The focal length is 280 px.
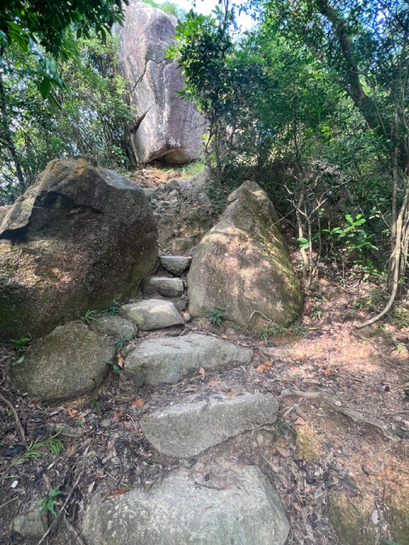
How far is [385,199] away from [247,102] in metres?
3.01

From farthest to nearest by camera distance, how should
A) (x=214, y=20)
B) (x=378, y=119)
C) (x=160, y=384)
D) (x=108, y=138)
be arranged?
(x=108, y=138) > (x=214, y=20) > (x=378, y=119) > (x=160, y=384)

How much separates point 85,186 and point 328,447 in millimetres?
3838

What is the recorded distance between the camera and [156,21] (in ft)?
35.1

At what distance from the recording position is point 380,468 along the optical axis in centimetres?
213

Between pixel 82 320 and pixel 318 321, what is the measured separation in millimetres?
3027

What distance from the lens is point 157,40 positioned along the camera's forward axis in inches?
413

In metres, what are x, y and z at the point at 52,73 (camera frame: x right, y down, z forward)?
(-1.06, -1.38, 1.98)

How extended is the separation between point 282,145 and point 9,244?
4651mm

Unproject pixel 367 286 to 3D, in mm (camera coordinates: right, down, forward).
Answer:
(2363, 214, 4135)

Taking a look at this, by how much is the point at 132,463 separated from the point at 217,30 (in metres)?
6.42

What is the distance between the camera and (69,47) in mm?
2805

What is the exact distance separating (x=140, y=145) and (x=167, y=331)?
925 cm

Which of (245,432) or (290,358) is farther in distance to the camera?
(290,358)

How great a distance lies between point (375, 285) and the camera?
4.08 m

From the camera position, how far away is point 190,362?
117 inches

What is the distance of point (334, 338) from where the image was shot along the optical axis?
11.5 ft

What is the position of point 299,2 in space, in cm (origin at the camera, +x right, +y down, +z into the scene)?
(133, -375, 410)

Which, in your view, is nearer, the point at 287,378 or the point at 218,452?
the point at 218,452

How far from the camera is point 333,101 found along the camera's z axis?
4367 millimetres

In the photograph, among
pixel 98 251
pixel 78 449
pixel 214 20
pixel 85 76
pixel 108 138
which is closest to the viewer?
pixel 78 449

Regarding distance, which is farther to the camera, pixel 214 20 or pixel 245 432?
pixel 214 20

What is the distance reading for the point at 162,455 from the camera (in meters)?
2.20
